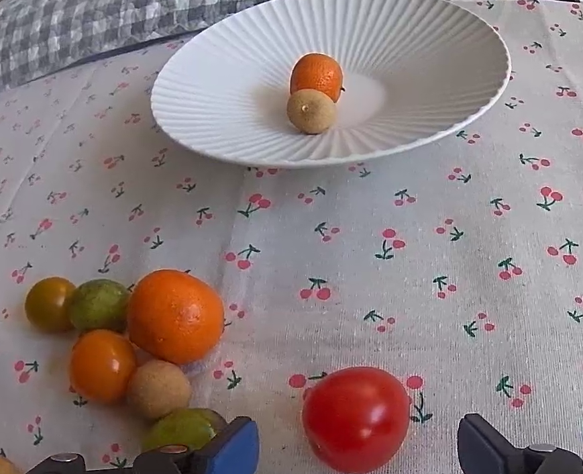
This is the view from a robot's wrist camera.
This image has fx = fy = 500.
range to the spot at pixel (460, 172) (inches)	10.2
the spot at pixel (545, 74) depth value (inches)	12.2
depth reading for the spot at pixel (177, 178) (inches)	11.8
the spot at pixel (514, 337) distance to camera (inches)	7.3
